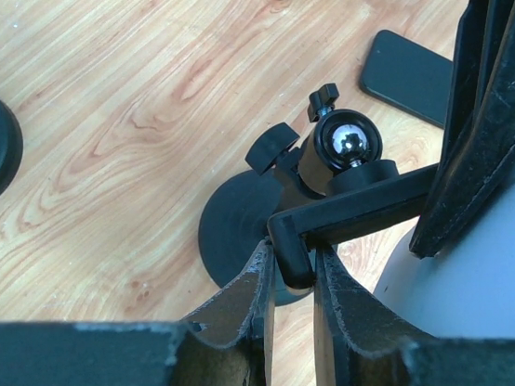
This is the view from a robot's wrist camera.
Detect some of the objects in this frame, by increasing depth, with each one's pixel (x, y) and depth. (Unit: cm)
- black metal stand: [341, 154]; 14.4 cm
- black round base: [232, 223]; 31.7 cm
- black smartphone: [399, 71]; 38.3 cm

